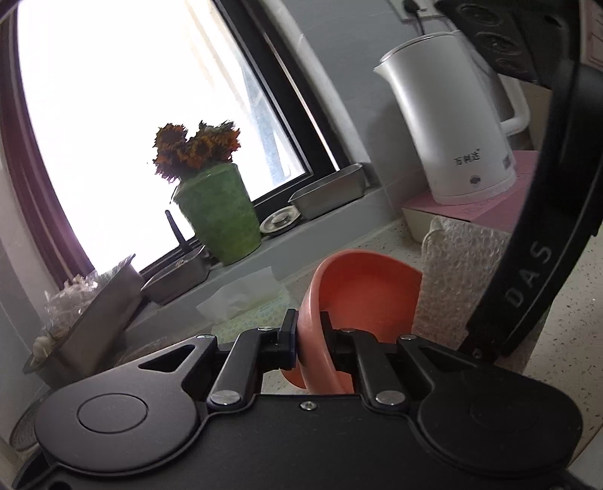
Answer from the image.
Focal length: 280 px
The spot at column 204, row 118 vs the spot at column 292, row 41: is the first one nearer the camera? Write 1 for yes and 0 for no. 0
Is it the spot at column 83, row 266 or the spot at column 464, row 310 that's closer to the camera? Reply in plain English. Going with the spot at column 464, row 310.
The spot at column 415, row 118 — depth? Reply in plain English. Close to 33.2 cm.
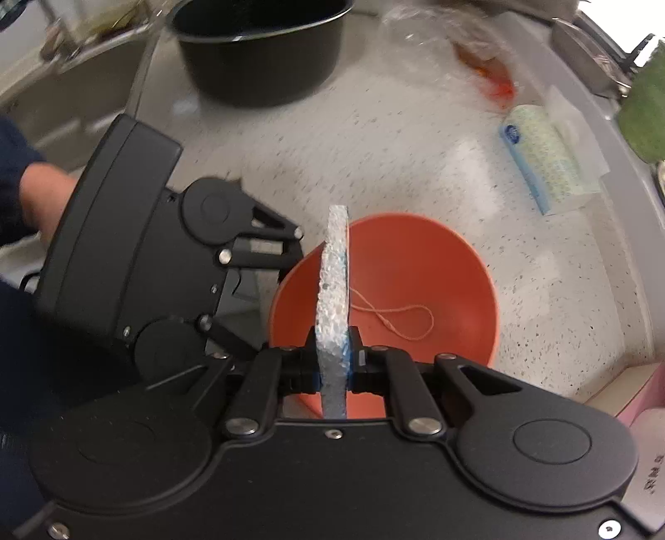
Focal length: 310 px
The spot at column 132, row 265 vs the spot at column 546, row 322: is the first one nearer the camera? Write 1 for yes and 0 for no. 1
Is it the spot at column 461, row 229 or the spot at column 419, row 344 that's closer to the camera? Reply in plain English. Going with the spot at column 419, row 344.
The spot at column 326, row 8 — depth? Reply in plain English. Close to 29.1 cm.
